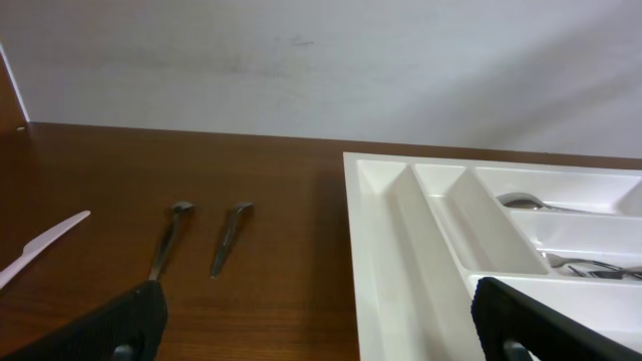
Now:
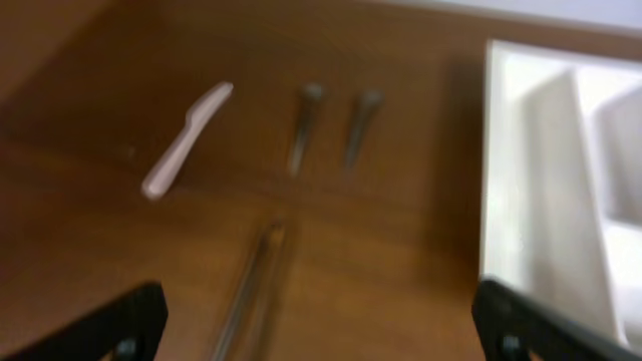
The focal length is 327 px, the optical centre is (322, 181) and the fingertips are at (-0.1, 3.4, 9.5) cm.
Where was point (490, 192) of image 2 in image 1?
[356, 271]
